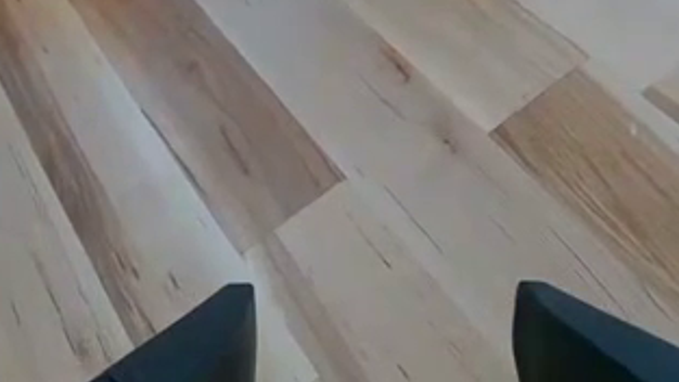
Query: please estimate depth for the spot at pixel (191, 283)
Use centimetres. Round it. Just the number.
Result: 23
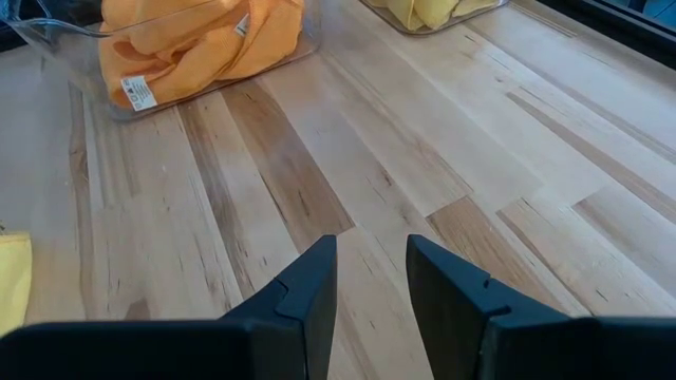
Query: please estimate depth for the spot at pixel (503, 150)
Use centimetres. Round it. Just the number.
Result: 27
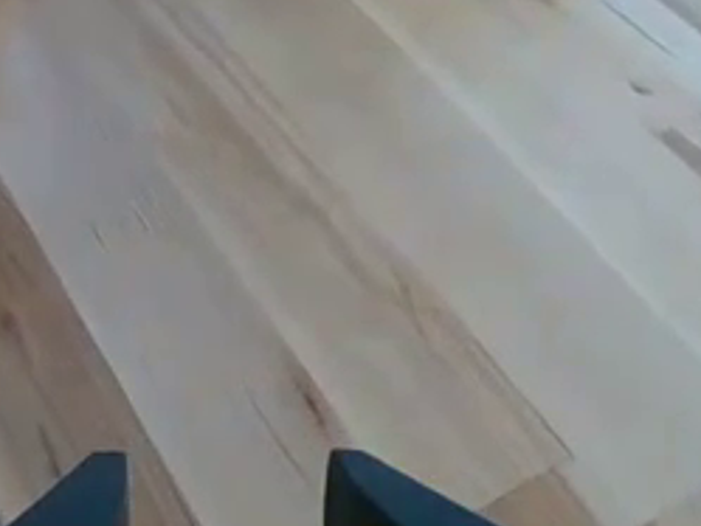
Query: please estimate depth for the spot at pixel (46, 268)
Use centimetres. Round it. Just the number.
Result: 25
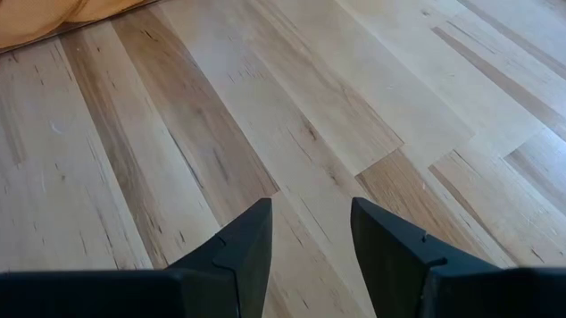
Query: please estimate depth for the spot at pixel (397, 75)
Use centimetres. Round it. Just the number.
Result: 22
